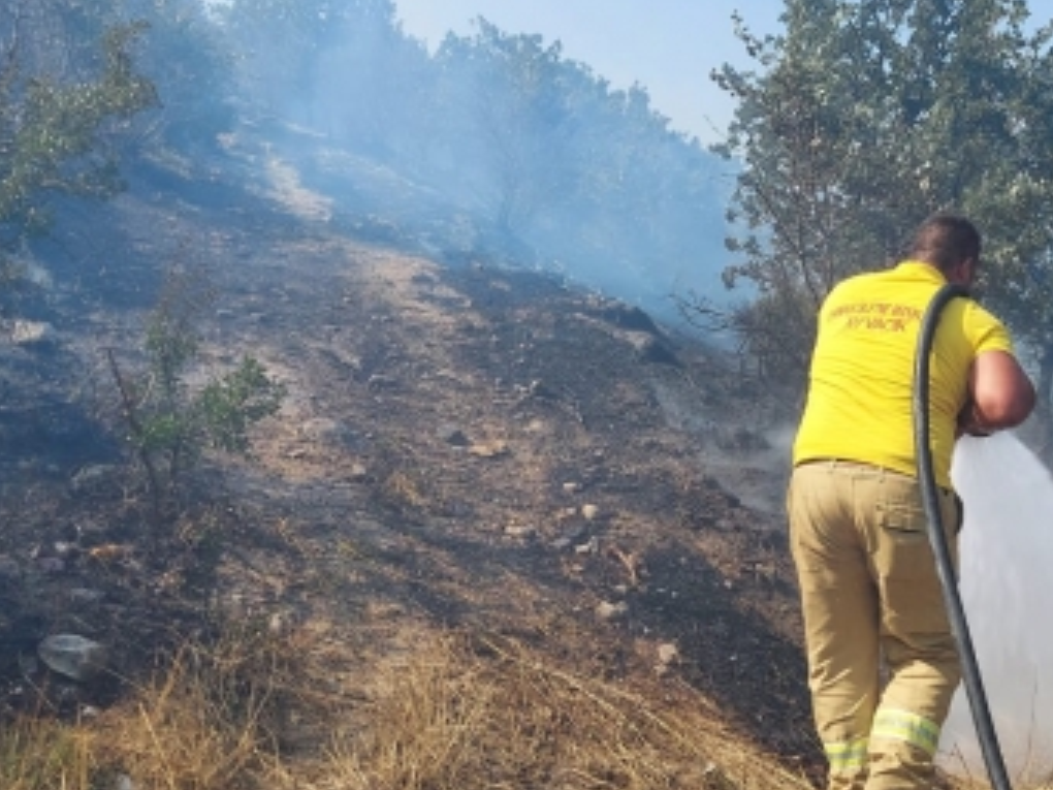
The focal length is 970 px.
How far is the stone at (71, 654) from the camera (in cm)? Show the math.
Opposite edges: (38, 645), (104, 668)
Real size ≈ 31.3 cm
Size in pixels = √((104 − 38)² + (668 − 645)²) = 70 px
Distance = focal length × real size / size in pixels = 970 × 31.3 / 70 = 433.7 cm
